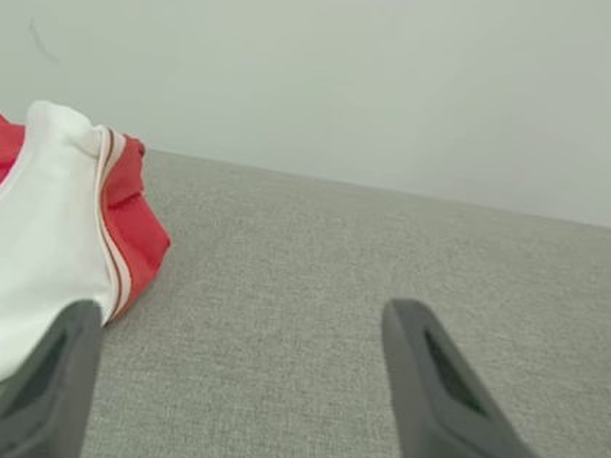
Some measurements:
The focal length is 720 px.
The distance between the lens and pixel (x=483, y=230) is 41.2cm.
Of pixel (x=232, y=124) and pixel (x=224, y=260), the shallower in depth is pixel (x=224, y=260).
The distance from pixel (x=396, y=179) to pixel (x=232, y=124) is 15.0cm.
Pixel (x=575, y=375) has a depth from the camera of 28.9cm.
The straight-line distance between pixel (x=224, y=260) and pixel (x=575, y=375) is 15.3cm.
The estimated depth of pixel (x=396, y=179) from the camera is 63.0cm.
The distance of pixel (x=125, y=448) from pixel (x=483, y=230) is about 25.8cm.
